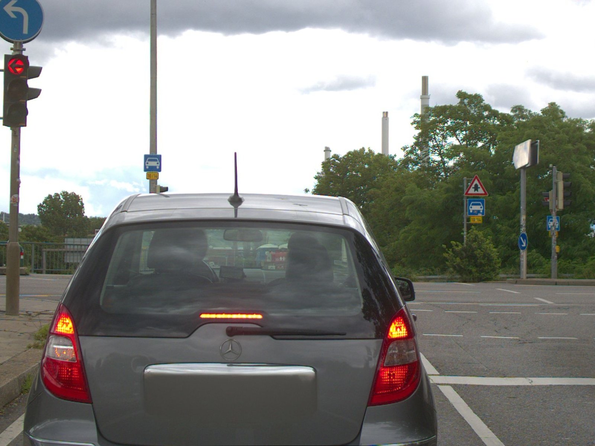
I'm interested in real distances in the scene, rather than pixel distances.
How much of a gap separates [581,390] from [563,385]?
0.30m

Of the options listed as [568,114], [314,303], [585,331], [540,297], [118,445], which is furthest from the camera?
[568,114]

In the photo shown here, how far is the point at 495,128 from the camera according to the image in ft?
237

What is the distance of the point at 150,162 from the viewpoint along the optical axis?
1716 inches

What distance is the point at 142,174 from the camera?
143ft

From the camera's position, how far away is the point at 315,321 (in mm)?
5445

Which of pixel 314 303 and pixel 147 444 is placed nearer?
pixel 147 444

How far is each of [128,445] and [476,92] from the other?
70.6 meters

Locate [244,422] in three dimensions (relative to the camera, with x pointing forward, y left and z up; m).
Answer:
(5.21, 0.21, -0.81)

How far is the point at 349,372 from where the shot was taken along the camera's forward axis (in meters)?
5.15

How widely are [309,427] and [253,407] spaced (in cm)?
24

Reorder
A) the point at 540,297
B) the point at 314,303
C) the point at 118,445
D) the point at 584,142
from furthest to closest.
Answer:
the point at 584,142 → the point at 540,297 → the point at 314,303 → the point at 118,445

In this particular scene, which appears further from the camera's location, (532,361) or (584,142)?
(584,142)

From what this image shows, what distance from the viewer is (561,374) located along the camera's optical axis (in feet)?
39.5

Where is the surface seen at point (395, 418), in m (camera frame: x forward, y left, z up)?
(5.09, -0.39, -0.78)

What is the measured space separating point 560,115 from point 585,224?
10117mm

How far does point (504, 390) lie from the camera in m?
11.0

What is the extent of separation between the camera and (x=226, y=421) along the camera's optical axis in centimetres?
522

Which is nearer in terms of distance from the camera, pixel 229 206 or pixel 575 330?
pixel 229 206

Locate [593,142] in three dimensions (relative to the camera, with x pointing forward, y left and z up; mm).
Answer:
(57155, -13282, 3578)

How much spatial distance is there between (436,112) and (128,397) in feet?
238

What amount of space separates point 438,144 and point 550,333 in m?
59.2

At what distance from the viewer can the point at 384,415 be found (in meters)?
5.13
